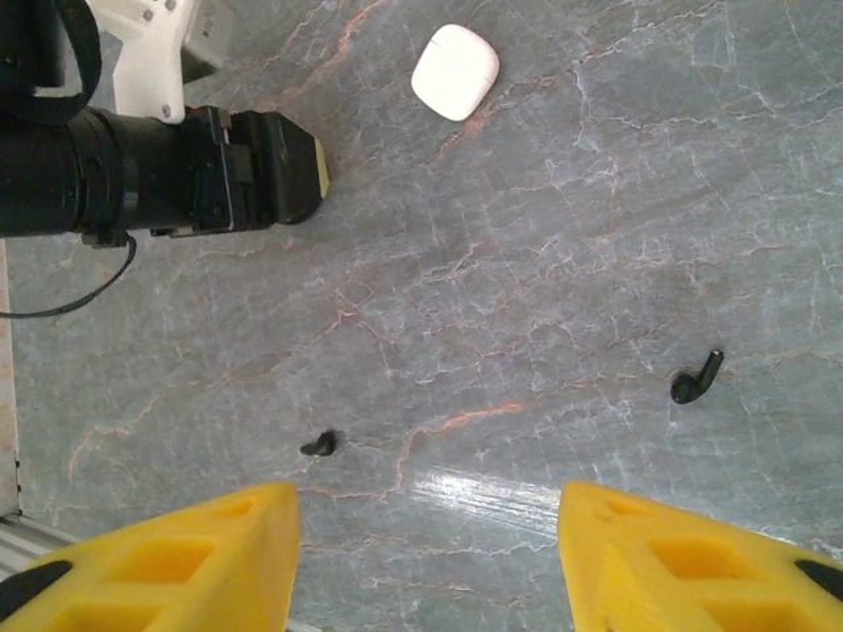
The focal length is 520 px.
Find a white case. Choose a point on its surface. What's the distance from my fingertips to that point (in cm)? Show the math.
Where the fingertips would meet: at (428, 505), depth ≈ 9.3 cm
White case: at (455, 73), depth ≈ 28.6 cm
Ahead = object depth - fingertip depth = 28.6 - 9.3 = 19.3 cm
Right of the fingertips ≈ 1.5 cm
Down from the fingertips ≈ -16.9 cm
Straight-line distance = √(ahead² + right² + down²) = √(19.3² + 1.5² + (-16.9)²) = 25.7 cm
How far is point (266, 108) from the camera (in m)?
0.37
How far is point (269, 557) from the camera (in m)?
0.08
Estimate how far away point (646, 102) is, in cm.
26.0
